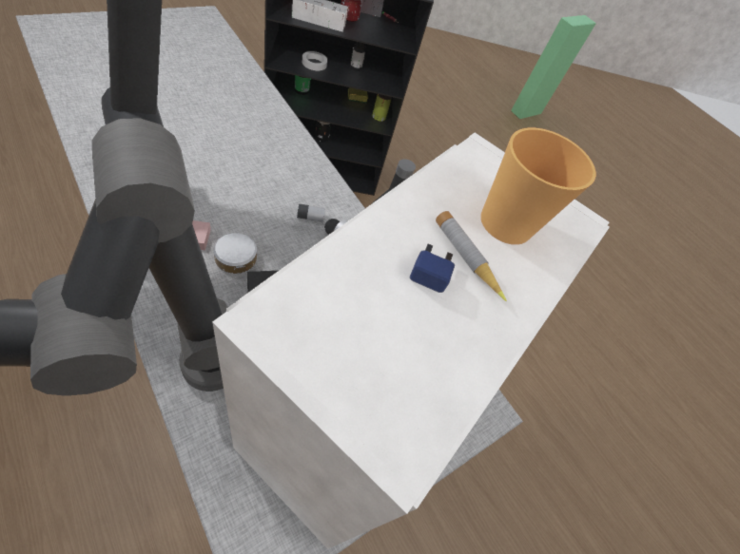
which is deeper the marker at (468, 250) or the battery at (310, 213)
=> battery
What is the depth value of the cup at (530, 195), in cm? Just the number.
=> 41.9
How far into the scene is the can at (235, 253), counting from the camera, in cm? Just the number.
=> 86.8
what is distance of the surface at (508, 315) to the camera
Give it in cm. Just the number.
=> 42.8
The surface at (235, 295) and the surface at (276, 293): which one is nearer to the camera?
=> surface at (276, 293)
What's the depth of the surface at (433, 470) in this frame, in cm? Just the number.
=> 32.8
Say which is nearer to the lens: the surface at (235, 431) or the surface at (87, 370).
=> surface at (87, 370)
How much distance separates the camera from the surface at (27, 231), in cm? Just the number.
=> 176.8
